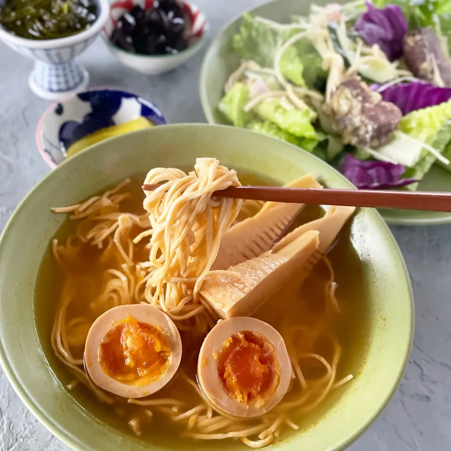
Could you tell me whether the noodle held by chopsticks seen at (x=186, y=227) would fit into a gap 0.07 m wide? yes
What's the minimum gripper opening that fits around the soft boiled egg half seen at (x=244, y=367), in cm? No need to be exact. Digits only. 5
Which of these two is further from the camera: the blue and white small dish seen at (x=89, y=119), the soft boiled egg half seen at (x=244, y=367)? blue and white small dish
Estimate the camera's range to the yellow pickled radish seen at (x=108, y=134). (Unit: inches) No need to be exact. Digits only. 18
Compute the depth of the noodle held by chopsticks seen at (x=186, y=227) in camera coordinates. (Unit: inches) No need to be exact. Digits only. 14
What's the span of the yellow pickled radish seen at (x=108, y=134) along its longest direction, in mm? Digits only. 58
